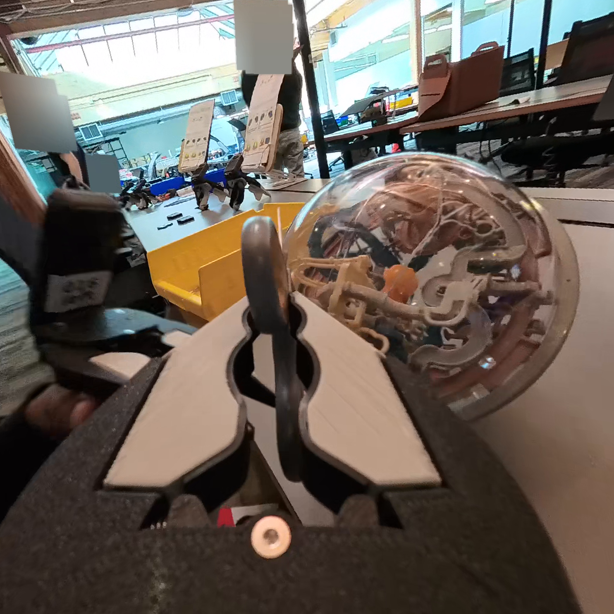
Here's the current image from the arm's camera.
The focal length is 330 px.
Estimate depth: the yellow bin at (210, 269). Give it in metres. approximately 0.453 metres
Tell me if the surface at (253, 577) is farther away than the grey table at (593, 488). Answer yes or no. no
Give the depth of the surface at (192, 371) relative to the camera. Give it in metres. approximately 0.087 metres
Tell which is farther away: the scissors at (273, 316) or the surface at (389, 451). the scissors at (273, 316)
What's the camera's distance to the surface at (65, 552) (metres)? approximately 0.048 metres
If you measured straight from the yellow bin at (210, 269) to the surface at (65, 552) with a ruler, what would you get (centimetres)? approximately 42.5 centimetres
